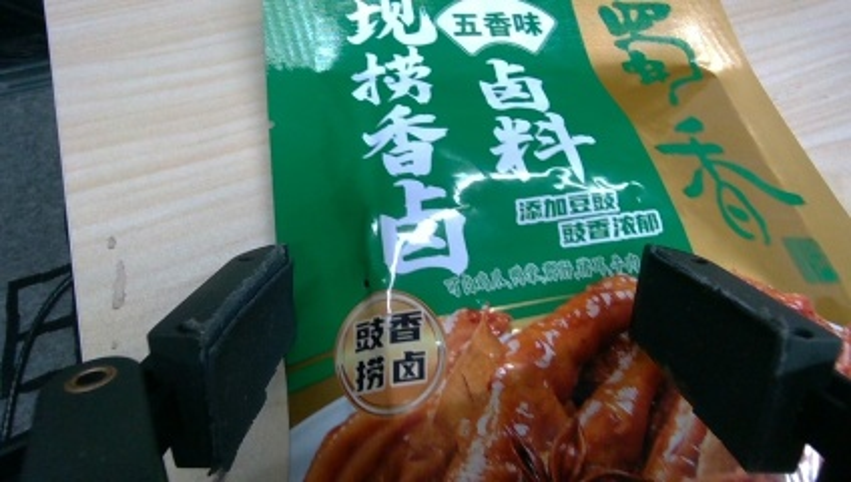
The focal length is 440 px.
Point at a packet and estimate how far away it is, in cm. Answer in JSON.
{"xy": [514, 137], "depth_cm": 12.0}
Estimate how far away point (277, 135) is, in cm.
12.5
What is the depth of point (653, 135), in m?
0.126
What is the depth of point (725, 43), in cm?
15.4
